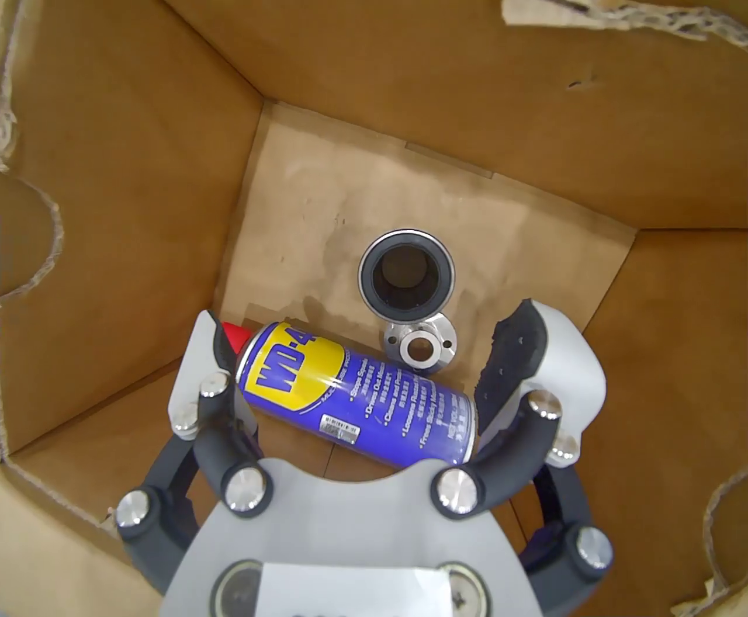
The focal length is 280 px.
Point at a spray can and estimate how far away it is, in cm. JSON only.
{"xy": [395, 416], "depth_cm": 17.4}
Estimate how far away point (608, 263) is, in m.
0.190
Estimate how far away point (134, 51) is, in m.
0.106
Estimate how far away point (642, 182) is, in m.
0.121
